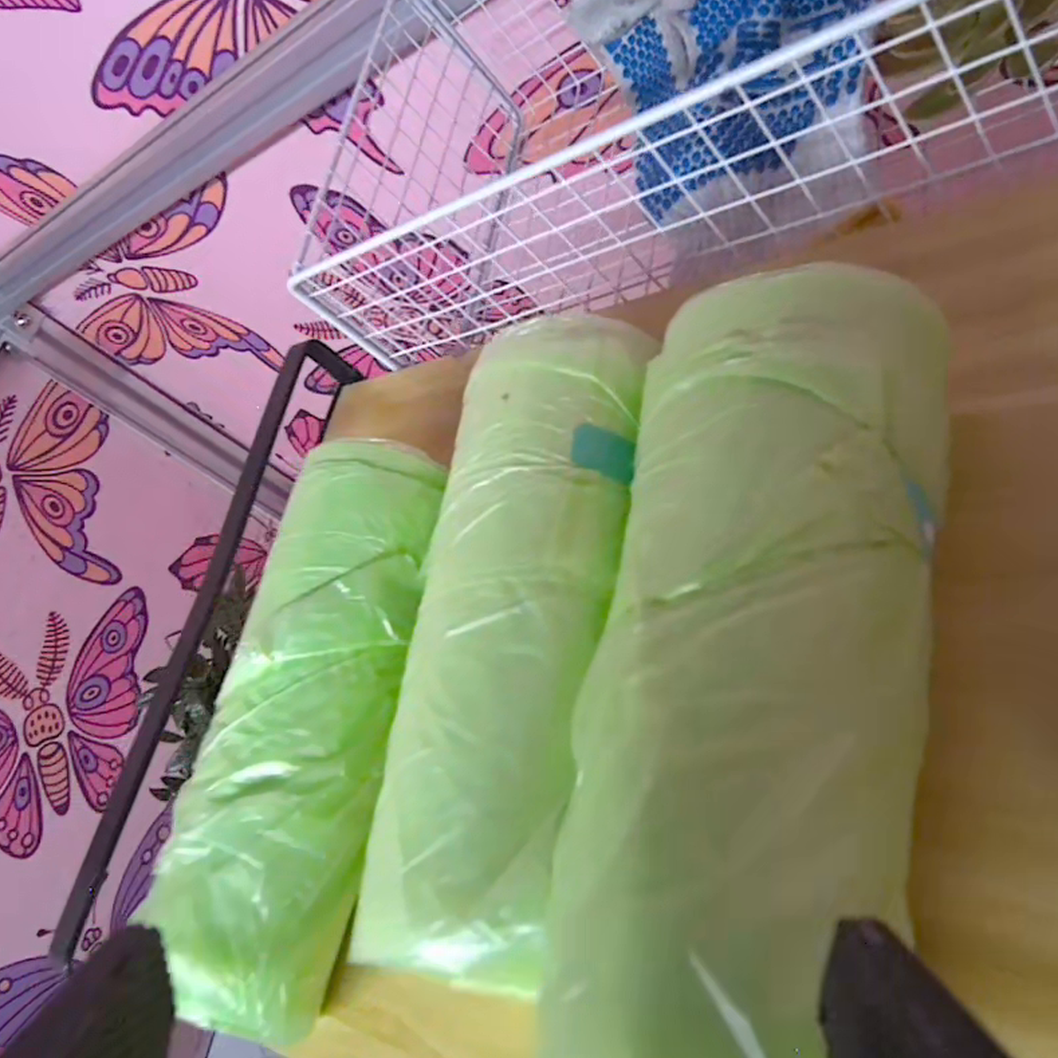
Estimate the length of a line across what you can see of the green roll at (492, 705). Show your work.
True size ≈ 12.9 cm
Edges: (442, 977), (565, 318)
Size in the image = √((565 − 442)² + (977 − 318)²) = 670 px
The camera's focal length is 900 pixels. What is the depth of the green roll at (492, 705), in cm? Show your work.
Depth = focal length × true size / size in the image = 900 × 12.9 / 670 = 17.3 cm
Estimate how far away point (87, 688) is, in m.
0.764
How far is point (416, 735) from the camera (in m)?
0.171
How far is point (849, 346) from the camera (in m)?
0.160
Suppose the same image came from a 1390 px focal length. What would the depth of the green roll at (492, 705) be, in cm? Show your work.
Depth = focal length × true size / size in the image = 1390 × 12.9 / 670 = 26.8 cm
